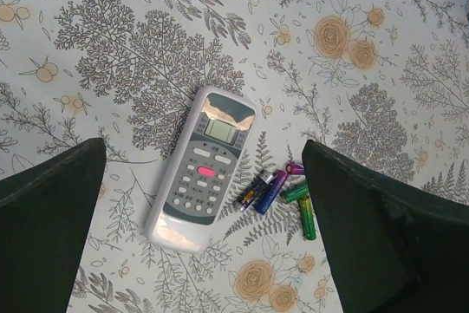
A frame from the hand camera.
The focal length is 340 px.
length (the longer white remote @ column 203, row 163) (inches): 5.2
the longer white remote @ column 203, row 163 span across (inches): 2.1
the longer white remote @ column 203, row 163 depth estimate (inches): 10.6
